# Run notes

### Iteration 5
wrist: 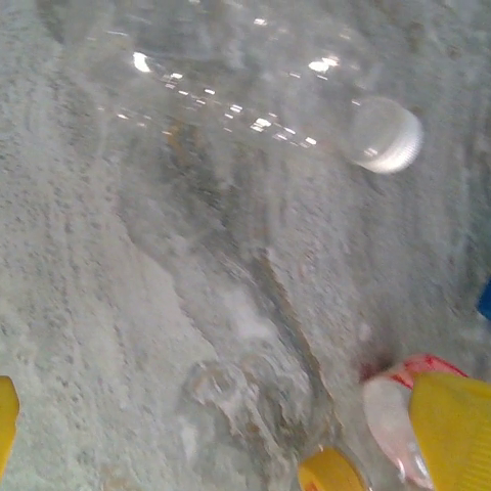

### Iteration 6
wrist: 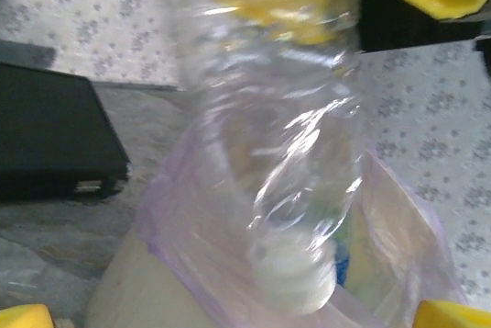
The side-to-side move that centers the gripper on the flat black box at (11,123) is 27 cm left.
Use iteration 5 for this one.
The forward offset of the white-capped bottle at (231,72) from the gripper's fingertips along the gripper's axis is 12 cm.
